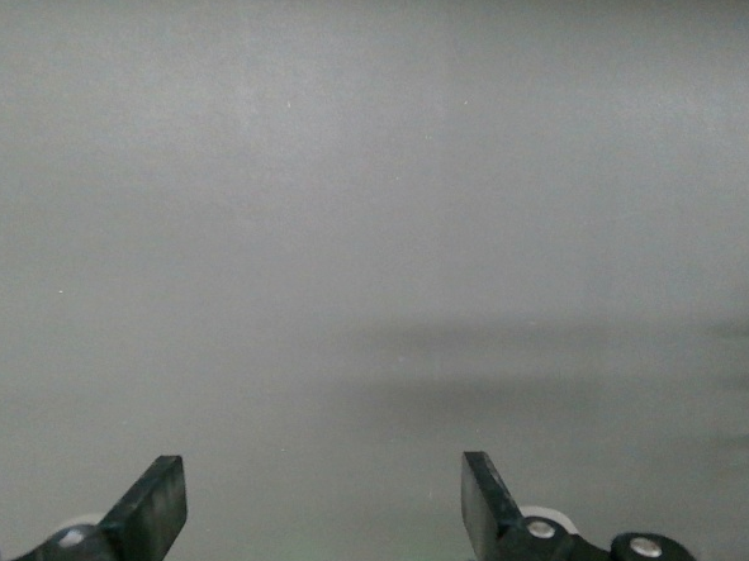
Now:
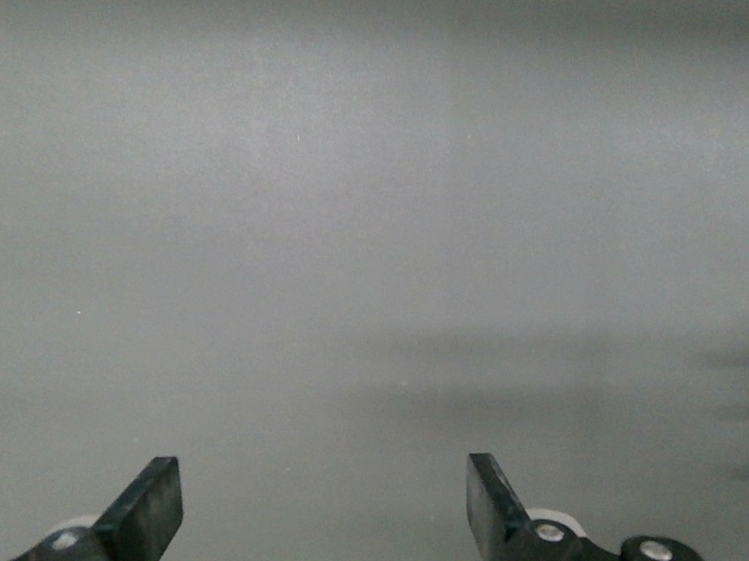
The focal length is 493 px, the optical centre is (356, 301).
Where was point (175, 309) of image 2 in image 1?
[162, 286]
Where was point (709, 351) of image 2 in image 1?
[707, 321]
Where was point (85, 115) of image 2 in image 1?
[61, 81]
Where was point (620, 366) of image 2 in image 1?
[619, 337]
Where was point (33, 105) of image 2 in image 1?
[4, 70]
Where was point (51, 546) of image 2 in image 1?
on the gripper
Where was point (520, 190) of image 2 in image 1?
[518, 158]
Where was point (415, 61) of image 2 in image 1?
[409, 22]
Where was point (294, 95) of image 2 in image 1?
[284, 59]
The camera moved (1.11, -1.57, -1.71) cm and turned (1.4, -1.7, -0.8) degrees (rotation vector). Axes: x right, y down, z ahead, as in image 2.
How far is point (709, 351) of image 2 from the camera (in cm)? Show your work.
Same point in image 1: (707, 321)
Lens distortion: small
Without the rotation = (707, 321) rotated by (-1.4, 1.7, 0.8) degrees = (730, 339)
Shift in x = 730 − 709 = 21 px
Pixels from centre = 730 − 356 = 374 px
Depth = (focal length × move right − pixels from centre × move ahead) ÷ shift = (493 × 1.11 − 374 × (-1.71)) ÷ 21 = (547.23 − (-639.54)) ÷ 21 = 1186.77 ÷ 21 = 56.5 cm
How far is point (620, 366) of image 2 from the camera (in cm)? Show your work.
Same point in image 1: (619, 337)
Lens distortion: small
Without the rotation = (619, 337) rotated by (-1.4, 1.7, 0.8) degrees = (638, 354)
Shift in x = 638 − 620 = 18 px
Pixels from centre = 638 − 356 = 282 px
Depth = (focal length × move right − pixels from centre × move ahead) ÷ shift = (493 × 1.11 − 282 × (-1.71)) ÷ 18 = (547.23 − (-482.22)) ÷ 18 = 1029.45 ÷ 18 = 57.2 cm
